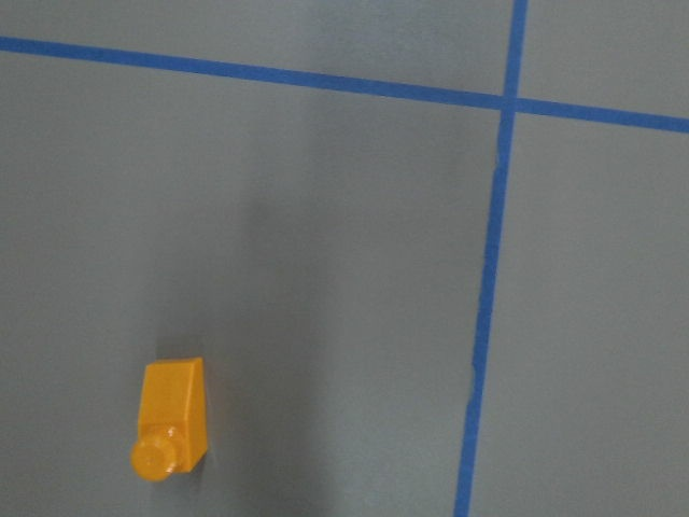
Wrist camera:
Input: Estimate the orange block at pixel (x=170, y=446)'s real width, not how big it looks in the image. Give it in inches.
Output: 1.7
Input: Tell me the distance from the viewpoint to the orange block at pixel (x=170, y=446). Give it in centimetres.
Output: 29.0
